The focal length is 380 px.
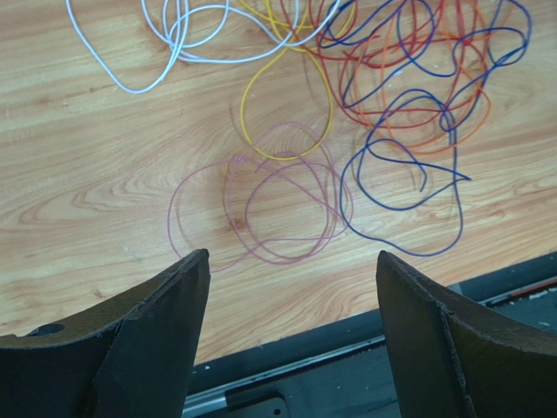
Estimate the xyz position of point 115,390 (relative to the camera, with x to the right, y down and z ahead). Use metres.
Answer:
(-0.031, 0.034, 0.072)

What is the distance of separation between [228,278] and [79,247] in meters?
0.127

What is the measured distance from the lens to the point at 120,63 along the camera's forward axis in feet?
1.007

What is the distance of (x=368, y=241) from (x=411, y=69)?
0.162 m

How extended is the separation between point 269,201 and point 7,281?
0.225 m

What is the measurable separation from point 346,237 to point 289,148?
0.097m

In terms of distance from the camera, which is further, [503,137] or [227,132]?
[503,137]

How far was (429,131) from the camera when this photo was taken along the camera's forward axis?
1.139 feet

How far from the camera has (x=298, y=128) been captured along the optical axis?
1.087 ft

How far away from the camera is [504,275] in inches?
15.10

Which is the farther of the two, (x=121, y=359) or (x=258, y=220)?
(x=258, y=220)

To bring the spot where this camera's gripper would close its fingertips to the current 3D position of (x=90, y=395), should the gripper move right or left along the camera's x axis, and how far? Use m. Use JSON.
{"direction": "left", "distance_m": 0.037}

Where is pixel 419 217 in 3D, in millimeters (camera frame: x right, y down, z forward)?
(136, 9, 356)

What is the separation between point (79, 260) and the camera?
12.63 inches

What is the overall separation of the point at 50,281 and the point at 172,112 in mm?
174

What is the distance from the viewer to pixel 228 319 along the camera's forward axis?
1.127 feet

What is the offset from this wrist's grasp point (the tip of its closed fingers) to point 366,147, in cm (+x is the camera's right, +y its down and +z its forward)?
(7.1, -7.4, 17.6)

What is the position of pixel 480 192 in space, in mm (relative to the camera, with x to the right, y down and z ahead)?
(199, -16, 362)

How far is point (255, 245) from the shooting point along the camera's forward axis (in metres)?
0.339

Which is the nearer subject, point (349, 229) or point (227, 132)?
point (227, 132)

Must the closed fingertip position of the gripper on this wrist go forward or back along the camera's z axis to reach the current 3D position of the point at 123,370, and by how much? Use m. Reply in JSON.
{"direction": "back", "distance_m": 0.074}

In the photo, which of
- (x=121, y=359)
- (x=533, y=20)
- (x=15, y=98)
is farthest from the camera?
(x=533, y=20)

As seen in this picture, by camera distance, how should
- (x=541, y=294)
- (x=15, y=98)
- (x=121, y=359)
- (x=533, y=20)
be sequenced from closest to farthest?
(x=121, y=359)
(x=15, y=98)
(x=533, y=20)
(x=541, y=294)

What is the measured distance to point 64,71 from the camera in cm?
30.2

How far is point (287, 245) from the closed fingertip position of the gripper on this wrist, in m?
0.194

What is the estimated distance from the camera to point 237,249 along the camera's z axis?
1.106 ft

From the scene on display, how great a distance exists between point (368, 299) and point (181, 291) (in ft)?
0.922
